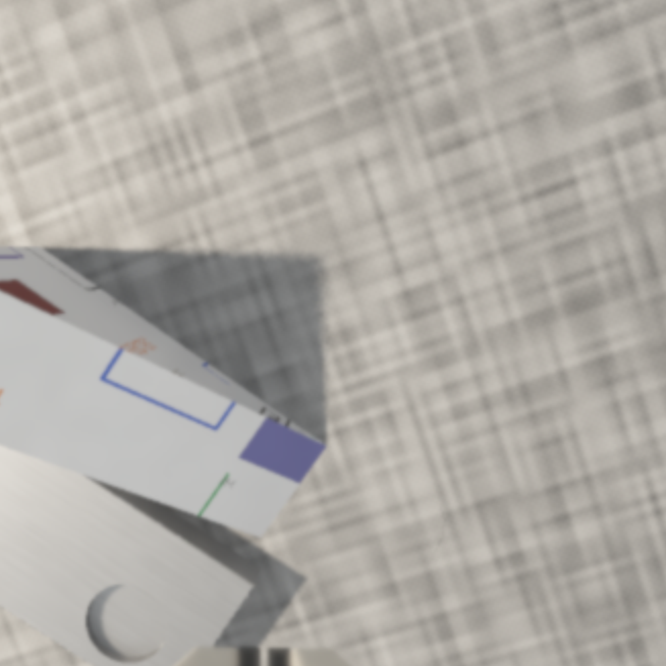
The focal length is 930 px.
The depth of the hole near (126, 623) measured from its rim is 0.5 cm.
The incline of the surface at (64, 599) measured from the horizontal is 0°.
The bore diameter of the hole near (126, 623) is 2.8 cm.
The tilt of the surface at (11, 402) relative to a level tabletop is 39°.
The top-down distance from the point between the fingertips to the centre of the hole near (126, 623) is 10.4 cm.
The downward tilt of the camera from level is 85°.
